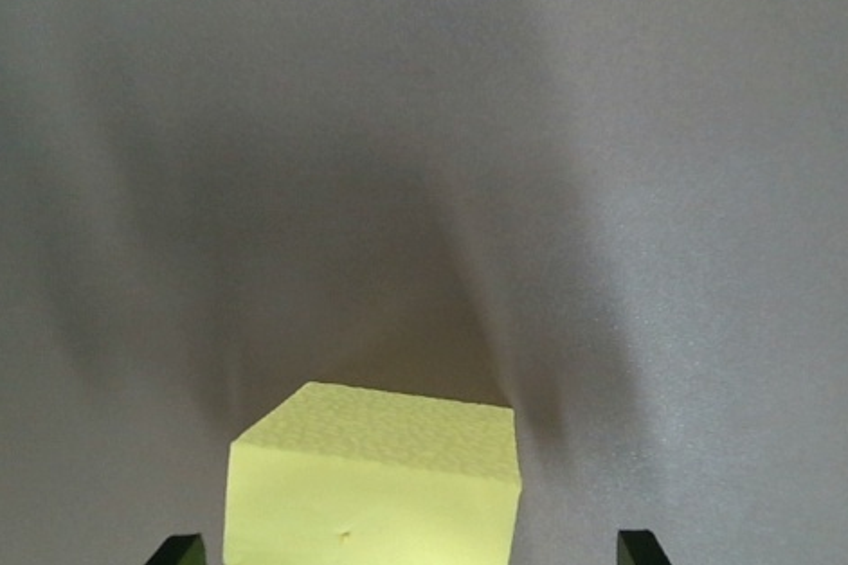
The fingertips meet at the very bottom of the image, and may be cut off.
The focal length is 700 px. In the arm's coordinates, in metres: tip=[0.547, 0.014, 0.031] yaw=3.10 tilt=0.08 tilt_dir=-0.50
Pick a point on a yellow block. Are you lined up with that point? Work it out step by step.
Yellow block: pixel (371, 501)
Spot straight below the gripper: (412, 545)
Offset right in the image ≈ -0.004 m
Offset up in the image ≈ 0.021 m
Image right, in the arm's axes = (cos(yaw), sin(yaw)) = (cos(3.10), sin(3.10)) = (-0.999, 0.042)
Image up, in the arm's axes = (-sin(yaw), cos(yaw)) = (-0.042, -0.999)
Move = offset right * image right + offset up * image up = -0.004 * (-0.999, 0.042) + 0.021 * (-0.042, -0.999) = (0.003, -0.021) m
Target = tip + move = (0.547, 0.014) + (0.003, -0.021) = (0.550, -0.007) m
Length of the move = sqrt(0.003^2 + (-0.021)^2) = 0.021 m
Lined up (within 0.02 m)? 0.021 >= 0.02, so no
